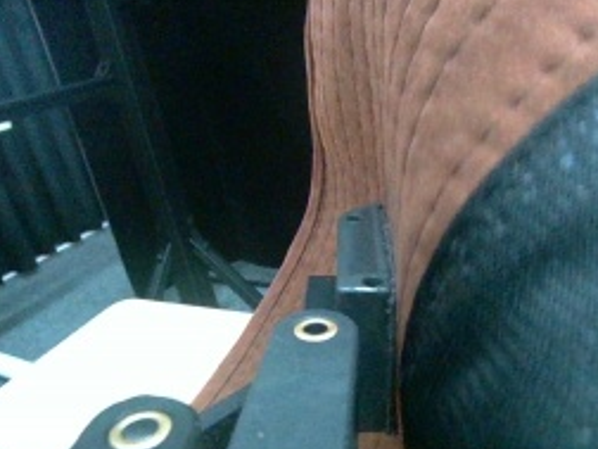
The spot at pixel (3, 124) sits 127 cm from the camera.
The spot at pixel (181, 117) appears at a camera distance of 155 cm.
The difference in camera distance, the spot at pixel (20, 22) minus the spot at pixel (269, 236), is 63 cm.
